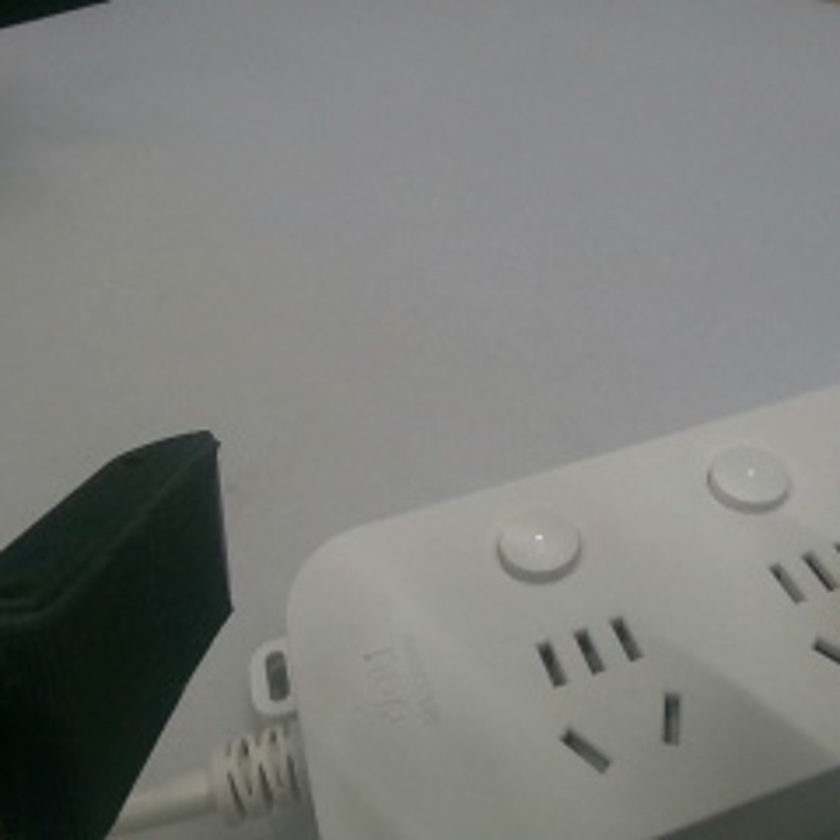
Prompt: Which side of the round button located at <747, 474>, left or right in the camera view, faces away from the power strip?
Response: right

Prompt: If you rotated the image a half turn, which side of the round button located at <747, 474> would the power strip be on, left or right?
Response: right

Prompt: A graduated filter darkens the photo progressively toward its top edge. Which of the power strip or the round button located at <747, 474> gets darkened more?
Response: the round button

